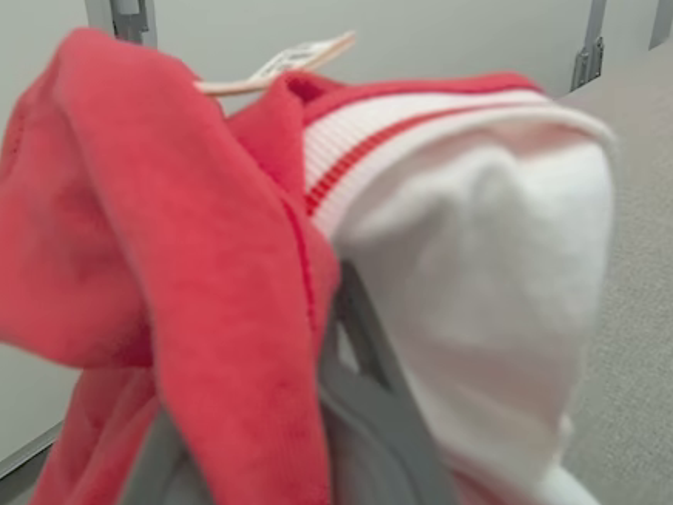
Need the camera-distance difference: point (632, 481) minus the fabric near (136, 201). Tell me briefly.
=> Roughly 33.4 cm farther from the camera.
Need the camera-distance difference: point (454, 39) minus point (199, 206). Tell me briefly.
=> Roughly 108.0 cm farther from the camera.
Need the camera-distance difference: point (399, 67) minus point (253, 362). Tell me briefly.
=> Roughly 99.4 cm farther from the camera.
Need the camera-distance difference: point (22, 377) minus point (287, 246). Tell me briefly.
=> Roughly 67.6 cm farther from the camera.
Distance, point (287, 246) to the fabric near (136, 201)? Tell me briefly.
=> Best guess: 1.7 cm.
